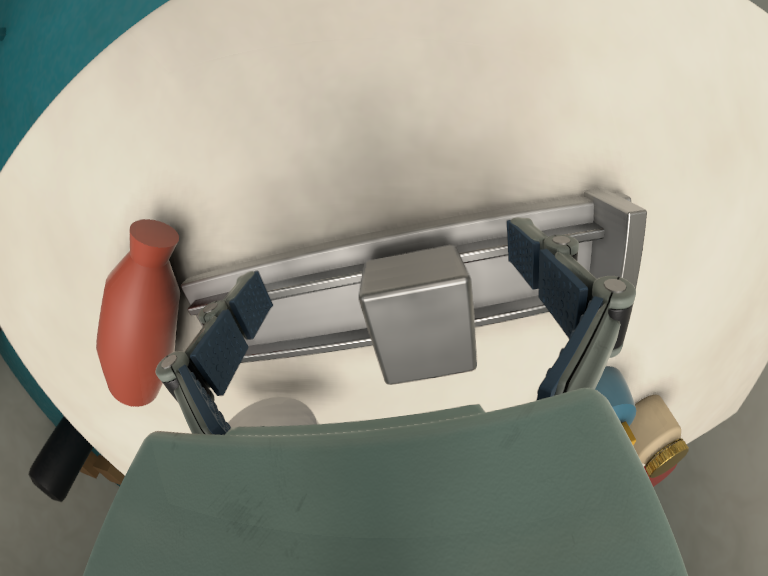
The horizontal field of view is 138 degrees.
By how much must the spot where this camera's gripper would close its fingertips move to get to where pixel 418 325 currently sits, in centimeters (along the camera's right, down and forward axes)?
(2.0, 3.3, 0.1)

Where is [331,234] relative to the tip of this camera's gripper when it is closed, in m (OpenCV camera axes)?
(-0.035, -0.024, 0.047)

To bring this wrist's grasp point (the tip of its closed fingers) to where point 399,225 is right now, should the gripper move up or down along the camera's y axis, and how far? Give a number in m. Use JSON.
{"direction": "up", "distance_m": 0.030}

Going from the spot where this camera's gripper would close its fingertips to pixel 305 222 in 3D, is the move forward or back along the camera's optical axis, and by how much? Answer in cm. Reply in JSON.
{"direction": "forward", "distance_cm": 4.3}

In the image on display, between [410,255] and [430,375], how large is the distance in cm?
7.5

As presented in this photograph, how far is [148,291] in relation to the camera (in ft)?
0.607

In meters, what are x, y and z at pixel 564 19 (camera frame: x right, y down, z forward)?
(0.120, -0.178, 0.133)

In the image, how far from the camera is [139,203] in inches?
7.91

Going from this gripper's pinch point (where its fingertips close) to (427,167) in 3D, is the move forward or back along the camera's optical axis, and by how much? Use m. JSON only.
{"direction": "forward", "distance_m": 0.023}

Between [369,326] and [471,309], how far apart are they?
5.6 cm

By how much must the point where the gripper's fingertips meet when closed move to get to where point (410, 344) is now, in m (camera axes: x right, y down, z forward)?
(0.016, 0.045, 0.008)

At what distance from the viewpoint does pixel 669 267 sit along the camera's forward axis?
222 millimetres

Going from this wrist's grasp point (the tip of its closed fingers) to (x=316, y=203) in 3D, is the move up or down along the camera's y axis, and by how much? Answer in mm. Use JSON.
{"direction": "up", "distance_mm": 44}

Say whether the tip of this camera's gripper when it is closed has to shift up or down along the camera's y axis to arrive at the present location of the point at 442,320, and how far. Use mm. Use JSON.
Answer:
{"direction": "down", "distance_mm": 30}

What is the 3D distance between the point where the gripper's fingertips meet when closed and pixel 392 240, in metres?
0.038

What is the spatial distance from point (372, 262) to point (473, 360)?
0.282 ft

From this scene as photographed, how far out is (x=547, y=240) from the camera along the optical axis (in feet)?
0.407

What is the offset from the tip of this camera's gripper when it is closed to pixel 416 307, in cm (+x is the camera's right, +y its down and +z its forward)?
(1.8, 2.3, -0.5)

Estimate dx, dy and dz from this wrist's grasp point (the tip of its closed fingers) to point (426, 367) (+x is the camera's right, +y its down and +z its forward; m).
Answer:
(0.027, 0.061, 0.017)

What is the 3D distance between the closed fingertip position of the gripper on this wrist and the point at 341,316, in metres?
0.077
